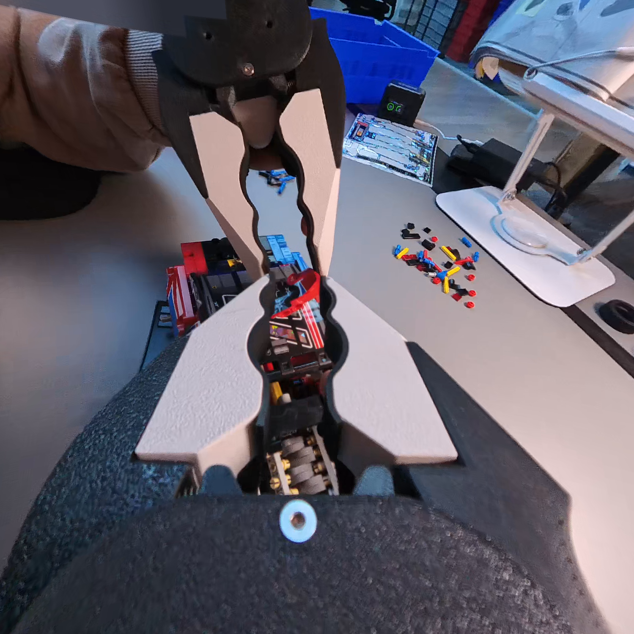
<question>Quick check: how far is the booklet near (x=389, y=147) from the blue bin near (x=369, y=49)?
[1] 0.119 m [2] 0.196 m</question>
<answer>[2]</answer>
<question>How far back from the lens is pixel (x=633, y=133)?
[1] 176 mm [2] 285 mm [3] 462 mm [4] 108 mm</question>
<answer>[2]</answer>
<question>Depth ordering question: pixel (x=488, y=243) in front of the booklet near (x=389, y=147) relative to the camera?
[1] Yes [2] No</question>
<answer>[1]</answer>
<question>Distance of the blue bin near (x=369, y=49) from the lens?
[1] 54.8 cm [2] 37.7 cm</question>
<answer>[1]</answer>
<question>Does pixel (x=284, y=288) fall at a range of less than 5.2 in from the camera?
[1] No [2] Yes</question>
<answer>[1]</answer>
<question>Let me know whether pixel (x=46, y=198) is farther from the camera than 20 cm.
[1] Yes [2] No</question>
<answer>[1]</answer>
